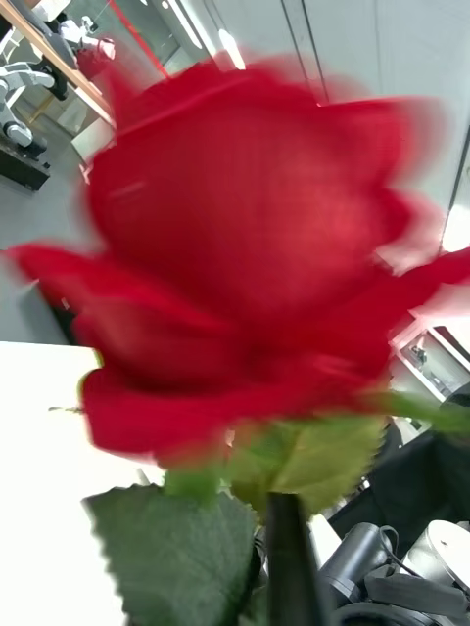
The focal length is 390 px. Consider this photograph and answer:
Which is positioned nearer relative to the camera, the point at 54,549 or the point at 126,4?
the point at 54,549

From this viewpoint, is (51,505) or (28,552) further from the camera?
(51,505)

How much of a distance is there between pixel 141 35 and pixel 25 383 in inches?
228.41

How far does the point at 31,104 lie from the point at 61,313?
352.8 centimetres

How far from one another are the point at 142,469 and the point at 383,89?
4.01m

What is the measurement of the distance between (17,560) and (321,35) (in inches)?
173.24

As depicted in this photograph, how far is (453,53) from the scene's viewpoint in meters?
2.67

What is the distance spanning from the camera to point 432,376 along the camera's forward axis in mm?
4502

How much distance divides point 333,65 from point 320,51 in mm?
180

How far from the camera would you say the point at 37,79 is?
109.44 inches

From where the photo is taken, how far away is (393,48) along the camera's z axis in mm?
3030

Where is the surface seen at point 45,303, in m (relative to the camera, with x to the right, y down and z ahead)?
(-1.063, -0.054, 2.170)

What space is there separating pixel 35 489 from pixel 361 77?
427.3 centimetres

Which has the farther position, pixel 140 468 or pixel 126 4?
pixel 126 4

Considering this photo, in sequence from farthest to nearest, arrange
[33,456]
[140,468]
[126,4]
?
1. [126,4]
2. [140,468]
3. [33,456]

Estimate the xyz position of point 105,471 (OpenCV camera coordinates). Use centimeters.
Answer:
(-18.1, 22.6, 54.3)

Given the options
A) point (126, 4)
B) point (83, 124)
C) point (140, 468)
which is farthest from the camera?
point (83, 124)

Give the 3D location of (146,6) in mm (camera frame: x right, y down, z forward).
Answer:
(-1088, -3873, 4775)

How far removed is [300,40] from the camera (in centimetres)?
384.6

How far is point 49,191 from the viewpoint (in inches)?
140.29

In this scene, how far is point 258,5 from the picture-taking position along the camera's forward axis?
154.02 inches

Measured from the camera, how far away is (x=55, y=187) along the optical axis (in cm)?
380.3

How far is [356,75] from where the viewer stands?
11.958ft
